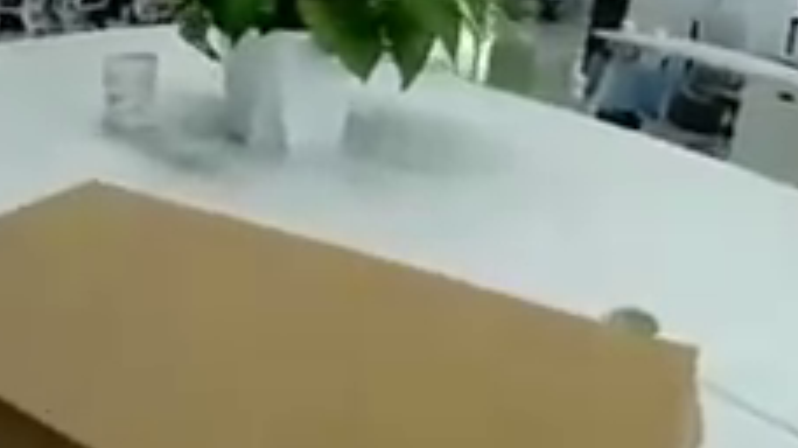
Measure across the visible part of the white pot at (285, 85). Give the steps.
Actual span ≈ 13.5 cm
Edges: (225, 92), (351, 92)
Span in the image = 351 - 225 = 126 px
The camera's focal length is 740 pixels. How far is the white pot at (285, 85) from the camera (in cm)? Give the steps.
Depth = focal length × actual span / span in the image = 740 × 13.5 / 126 = 79.3 cm
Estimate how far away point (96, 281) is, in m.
0.257
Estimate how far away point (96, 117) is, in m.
0.838
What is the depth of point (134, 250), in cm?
28.6
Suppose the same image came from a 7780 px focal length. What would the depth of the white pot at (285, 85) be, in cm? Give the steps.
Depth = focal length × actual span / span in the image = 7780 × 13.5 / 126 = 833.6 cm
